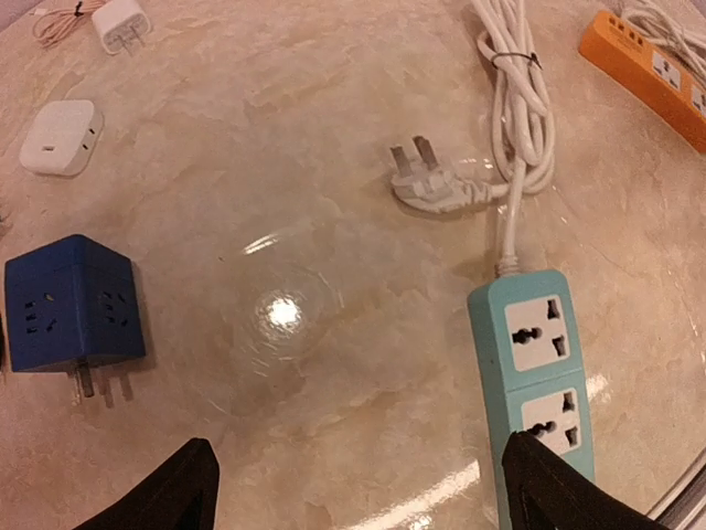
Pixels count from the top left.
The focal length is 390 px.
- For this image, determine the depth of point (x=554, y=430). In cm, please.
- 16.9 cm, roughly.
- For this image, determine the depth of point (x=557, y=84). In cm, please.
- 25.3 cm, roughly.
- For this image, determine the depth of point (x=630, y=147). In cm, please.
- 24.4 cm, roughly.
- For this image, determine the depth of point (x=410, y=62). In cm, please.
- 24.9 cm, roughly.
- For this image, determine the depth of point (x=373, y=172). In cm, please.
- 22.7 cm, roughly.
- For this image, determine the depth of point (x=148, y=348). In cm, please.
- 19.9 cm, roughly.
